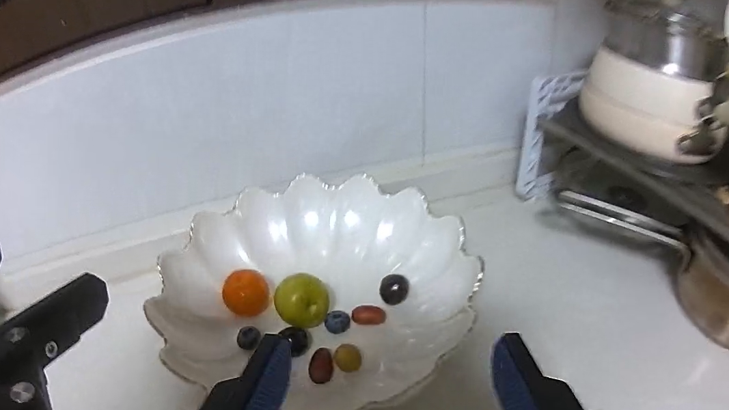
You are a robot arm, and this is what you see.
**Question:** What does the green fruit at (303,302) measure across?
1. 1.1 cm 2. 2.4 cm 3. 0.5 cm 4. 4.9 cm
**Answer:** 4. 4.9 cm

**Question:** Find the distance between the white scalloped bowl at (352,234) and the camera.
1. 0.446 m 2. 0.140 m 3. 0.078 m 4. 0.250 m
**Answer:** 1. 0.446 m

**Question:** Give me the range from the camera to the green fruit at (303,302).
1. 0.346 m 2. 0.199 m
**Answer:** 1. 0.346 m

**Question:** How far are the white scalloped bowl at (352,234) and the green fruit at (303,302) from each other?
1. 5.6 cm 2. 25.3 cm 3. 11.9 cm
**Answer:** 3. 11.9 cm

